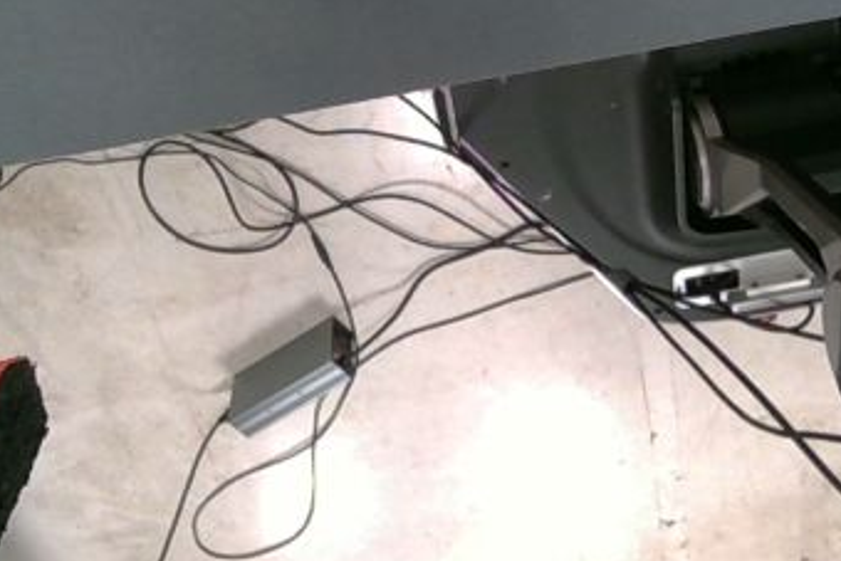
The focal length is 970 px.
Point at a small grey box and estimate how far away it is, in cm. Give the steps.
Pixel: (310, 364)
Opposite edges: (228, 411), (351, 341)
Apparent span = √((351 - 228)² + (411 - 341)²) = 142 px
True span ≈ 24.4 cm
Distance = focal length · true span / apparent span = 970 · 24.4 / 142 = 166.7 cm
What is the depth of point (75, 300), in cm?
152.7
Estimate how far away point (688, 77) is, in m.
0.997
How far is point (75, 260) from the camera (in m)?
1.481
